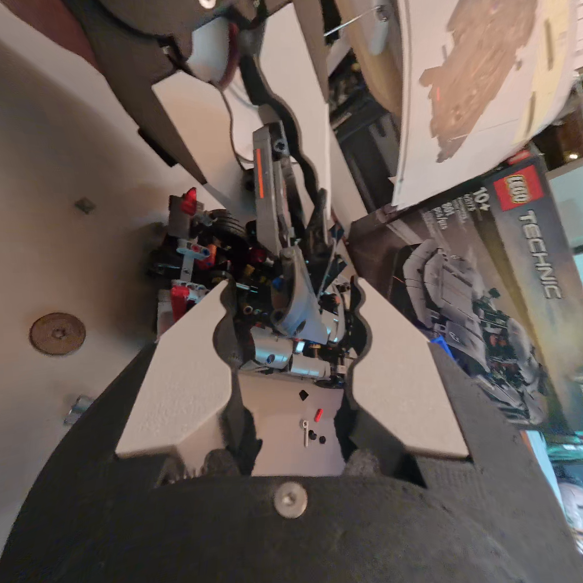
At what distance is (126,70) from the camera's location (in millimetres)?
113

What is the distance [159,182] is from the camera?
0.241m

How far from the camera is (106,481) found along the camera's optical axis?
0.053 metres

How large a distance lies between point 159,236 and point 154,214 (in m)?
0.018

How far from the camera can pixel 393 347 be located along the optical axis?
0.088 meters

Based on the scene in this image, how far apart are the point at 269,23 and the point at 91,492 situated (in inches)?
6.74

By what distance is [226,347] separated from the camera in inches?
4.05

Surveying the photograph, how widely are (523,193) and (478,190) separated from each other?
4.7 cm

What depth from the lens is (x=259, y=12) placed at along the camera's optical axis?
12.8cm

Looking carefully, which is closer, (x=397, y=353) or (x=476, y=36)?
(x=397, y=353)

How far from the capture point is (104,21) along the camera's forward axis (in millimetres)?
106

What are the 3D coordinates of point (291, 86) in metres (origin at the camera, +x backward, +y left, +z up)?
(-0.139, -0.001, 0.096)

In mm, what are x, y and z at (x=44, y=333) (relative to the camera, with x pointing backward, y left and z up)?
(-152, 134, -24)

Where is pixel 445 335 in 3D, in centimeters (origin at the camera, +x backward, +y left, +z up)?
(-44.2, -24.8, -7.4)

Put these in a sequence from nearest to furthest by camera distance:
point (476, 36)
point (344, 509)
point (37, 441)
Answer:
point (344, 509) < point (37, 441) < point (476, 36)

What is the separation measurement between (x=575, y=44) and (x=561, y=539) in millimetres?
437

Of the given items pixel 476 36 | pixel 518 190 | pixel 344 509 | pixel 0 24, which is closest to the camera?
pixel 344 509

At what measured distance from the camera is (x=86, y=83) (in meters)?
0.220

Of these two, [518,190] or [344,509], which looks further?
[518,190]

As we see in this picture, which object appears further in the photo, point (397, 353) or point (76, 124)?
point (76, 124)

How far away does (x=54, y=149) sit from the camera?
18.9 centimetres

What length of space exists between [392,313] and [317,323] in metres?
0.059

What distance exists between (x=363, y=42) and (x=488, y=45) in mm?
109
